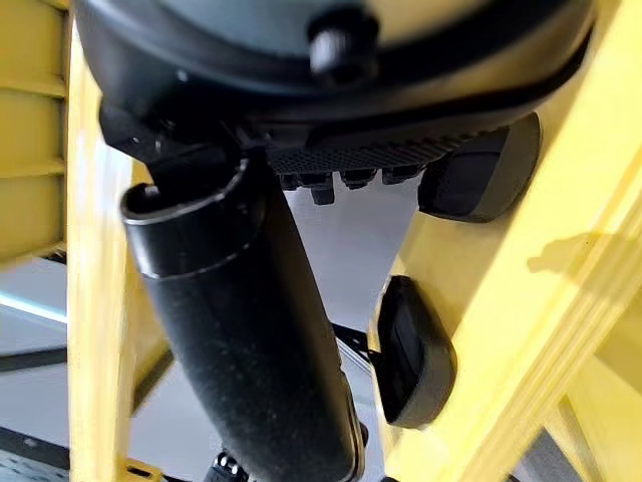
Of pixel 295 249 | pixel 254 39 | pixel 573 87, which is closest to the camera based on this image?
pixel 254 39

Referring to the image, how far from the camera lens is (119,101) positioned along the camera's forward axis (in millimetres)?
54

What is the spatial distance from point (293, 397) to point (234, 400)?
0.047ft

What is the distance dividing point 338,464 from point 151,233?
83 millimetres

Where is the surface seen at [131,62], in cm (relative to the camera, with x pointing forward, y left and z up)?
(4.8, 3.0, 2.9)

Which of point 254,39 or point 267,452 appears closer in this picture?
point 254,39

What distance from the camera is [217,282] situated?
0.199ft

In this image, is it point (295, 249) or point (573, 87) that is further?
point (573, 87)

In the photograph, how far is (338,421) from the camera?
8.4cm

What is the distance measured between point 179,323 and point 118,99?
4.4 cm

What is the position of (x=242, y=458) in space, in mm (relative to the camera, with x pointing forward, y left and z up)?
(84, 21, -59)

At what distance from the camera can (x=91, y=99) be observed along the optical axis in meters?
0.237

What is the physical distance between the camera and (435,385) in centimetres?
35.9

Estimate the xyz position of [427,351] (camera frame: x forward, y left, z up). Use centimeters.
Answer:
(36.8, -13.3, -12.9)

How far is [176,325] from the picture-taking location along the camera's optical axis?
0.065m

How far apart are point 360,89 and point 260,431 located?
0.082 metres

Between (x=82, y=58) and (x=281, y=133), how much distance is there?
0.877 ft

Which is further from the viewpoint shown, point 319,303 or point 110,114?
point 319,303

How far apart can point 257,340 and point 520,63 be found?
0.072m

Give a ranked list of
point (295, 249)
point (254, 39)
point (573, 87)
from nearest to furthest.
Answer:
point (254, 39), point (295, 249), point (573, 87)

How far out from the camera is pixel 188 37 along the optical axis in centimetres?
4.4

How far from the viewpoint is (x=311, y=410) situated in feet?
0.254

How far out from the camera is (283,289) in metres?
0.067
